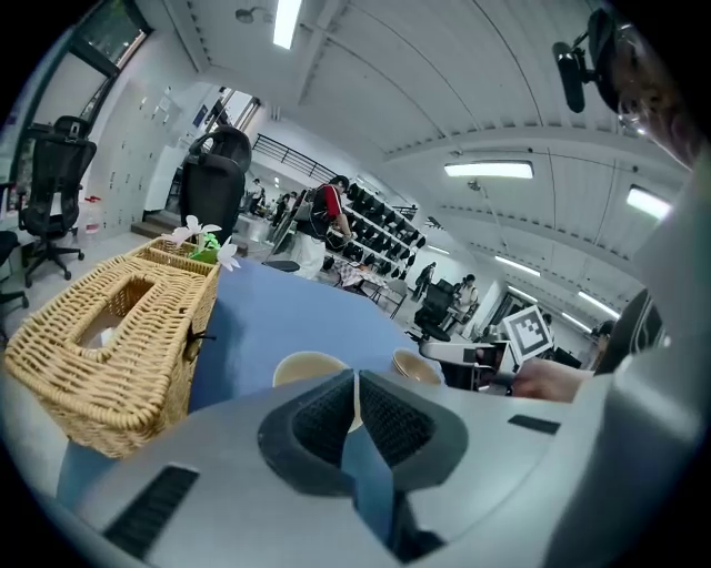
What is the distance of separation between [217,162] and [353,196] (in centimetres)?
238.3

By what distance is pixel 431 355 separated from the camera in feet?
0.75

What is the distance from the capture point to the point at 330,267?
2780 mm

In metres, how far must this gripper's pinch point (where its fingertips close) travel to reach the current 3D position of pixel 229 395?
0.18

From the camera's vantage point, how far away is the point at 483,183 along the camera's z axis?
6.782 feet

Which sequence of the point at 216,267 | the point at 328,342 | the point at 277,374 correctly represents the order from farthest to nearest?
1. the point at 328,342
2. the point at 216,267
3. the point at 277,374

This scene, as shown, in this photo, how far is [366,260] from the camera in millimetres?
3040

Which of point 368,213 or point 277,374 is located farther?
point 368,213

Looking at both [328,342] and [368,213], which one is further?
[368,213]

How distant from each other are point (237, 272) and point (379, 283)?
2142mm

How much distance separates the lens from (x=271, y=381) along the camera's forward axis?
20.2 centimetres

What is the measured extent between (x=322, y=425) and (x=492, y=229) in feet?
14.81

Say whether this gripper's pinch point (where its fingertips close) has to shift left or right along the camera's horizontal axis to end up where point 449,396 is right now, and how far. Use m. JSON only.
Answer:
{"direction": "right", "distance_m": 0.040}

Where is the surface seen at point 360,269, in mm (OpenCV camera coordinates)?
(106, -256, 2518)

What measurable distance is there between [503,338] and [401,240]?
10.942 ft

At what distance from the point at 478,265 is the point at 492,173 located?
387.7 centimetres

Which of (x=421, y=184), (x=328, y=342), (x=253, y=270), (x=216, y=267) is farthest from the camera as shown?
(x=421, y=184)

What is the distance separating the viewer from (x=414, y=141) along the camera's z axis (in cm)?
208.6

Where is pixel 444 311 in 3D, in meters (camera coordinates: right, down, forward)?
(1.452, 0.404, 2.446)

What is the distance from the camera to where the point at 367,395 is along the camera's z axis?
0.09m

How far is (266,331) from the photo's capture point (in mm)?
290

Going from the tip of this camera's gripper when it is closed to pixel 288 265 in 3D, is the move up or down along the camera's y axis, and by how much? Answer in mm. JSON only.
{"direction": "up", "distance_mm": 158}

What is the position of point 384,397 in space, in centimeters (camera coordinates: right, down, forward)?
(1.6, 5.8, 7.6)

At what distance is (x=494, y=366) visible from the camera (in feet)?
0.59

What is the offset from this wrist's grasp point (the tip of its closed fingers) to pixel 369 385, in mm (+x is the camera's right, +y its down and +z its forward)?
(1, 3, -24)

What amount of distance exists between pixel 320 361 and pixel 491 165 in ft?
7.96

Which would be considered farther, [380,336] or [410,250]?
[410,250]
